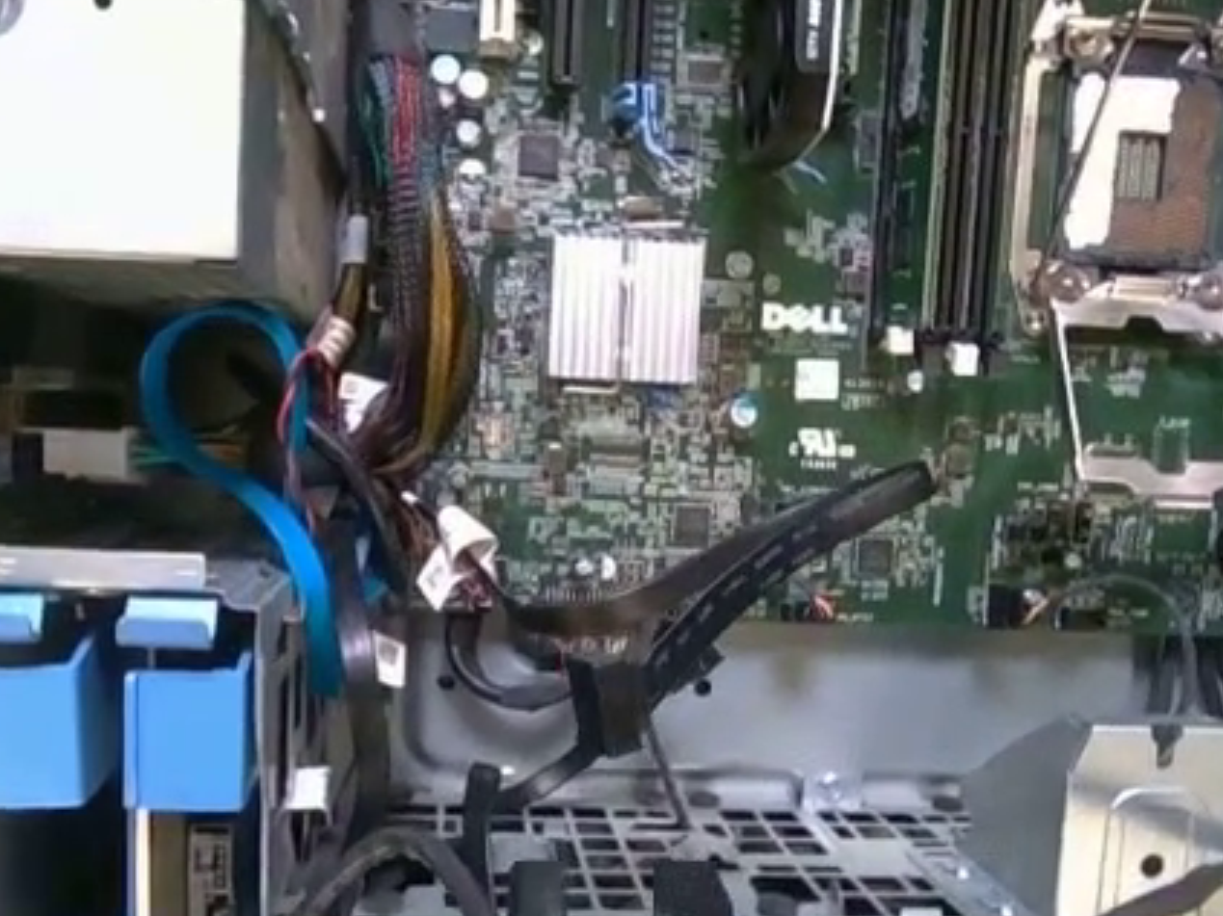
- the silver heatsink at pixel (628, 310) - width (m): 0.044
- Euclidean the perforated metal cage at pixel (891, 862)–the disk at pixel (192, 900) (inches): 7.9
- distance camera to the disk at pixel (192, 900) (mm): 216
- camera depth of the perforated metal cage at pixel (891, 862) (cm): 32.4
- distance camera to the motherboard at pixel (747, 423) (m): 0.336
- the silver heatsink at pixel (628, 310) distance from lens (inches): 12.9
